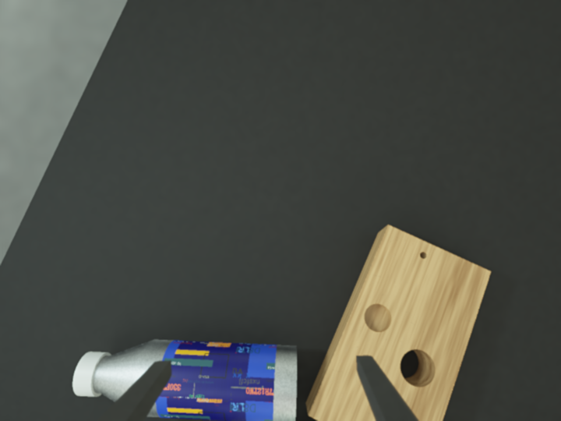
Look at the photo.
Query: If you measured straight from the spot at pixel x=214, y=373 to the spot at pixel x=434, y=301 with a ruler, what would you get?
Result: Approximately 17.0 cm
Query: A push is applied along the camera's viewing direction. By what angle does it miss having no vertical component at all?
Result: Approximately 74 degrees
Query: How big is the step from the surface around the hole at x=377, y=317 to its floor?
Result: Approximately 0.8 cm
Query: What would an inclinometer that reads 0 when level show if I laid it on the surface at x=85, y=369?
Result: Approximately 19 degrees
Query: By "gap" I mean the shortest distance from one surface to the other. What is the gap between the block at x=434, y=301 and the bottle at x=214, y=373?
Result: Approximately 0.9 cm
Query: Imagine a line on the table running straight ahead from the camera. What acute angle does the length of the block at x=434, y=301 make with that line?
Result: Approximately 30 degrees
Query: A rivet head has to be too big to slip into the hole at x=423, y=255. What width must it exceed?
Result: Approximately 0.5 cm
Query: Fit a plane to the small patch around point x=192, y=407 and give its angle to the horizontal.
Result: Approximately 32 degrees
